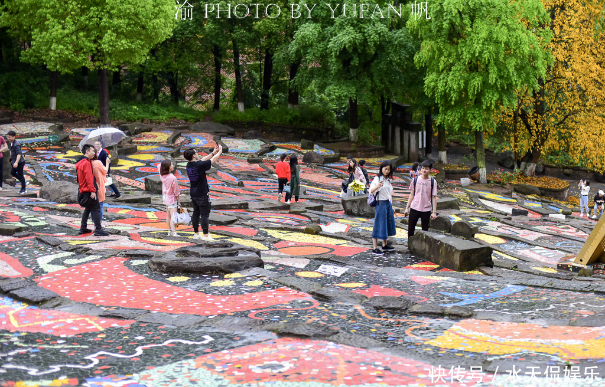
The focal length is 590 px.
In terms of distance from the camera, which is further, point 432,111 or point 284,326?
point 432,111

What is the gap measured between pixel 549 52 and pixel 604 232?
19.5 metres

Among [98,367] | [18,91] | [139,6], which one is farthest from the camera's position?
[18,91]

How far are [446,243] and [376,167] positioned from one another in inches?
787

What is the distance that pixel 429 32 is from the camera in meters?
27.4

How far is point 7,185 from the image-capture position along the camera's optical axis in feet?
58.6

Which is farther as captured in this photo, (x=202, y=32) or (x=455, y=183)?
(x=202, y=32)

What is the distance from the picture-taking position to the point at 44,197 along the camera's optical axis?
635 inches

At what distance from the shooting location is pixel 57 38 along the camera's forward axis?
27.2 meters

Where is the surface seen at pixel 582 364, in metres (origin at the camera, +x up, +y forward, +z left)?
(-1.47, 5.05, -2.41)

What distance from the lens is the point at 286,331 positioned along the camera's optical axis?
5988 millimetres

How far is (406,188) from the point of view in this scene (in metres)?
25.0

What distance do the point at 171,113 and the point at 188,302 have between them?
3027 centimetres

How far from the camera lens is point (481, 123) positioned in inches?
1032

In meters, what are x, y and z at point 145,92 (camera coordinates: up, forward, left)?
(6.70, 38.97, 10.47)

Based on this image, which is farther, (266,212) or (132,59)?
(132,59)

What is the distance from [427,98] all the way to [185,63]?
1500 cm

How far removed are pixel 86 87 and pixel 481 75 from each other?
24503 mm

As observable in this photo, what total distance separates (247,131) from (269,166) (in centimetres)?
835

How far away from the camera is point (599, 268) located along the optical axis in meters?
10.8

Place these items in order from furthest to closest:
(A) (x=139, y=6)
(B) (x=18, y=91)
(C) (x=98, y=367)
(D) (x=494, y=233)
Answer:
1. (B) (x=18, y=91)
2. (A) (x=139, y=6)
3. (D) (x=494, y=233)
4. (C) (x=98, y=367)

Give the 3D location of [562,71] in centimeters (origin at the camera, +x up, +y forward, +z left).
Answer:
(602, 2891, -1283)

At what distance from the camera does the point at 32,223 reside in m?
12.1
